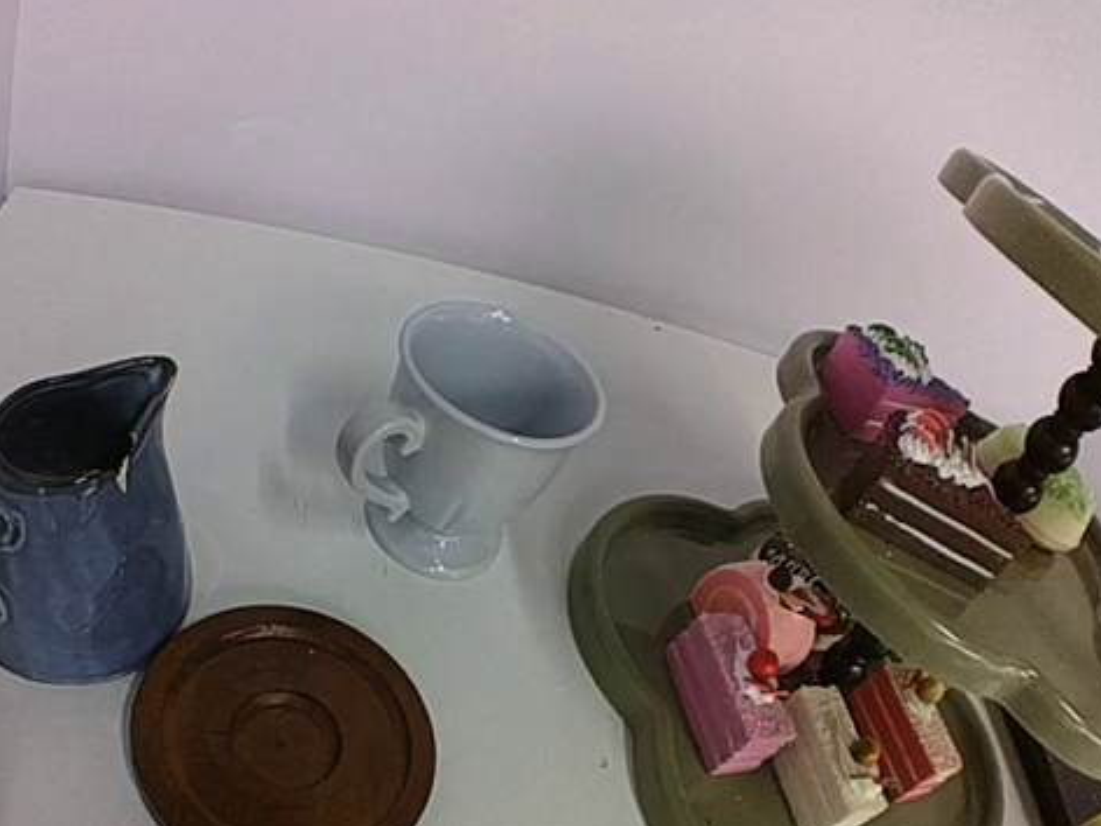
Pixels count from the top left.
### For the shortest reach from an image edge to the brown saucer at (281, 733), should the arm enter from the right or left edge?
left

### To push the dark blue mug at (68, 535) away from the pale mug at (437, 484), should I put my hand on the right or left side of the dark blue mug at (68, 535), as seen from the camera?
right

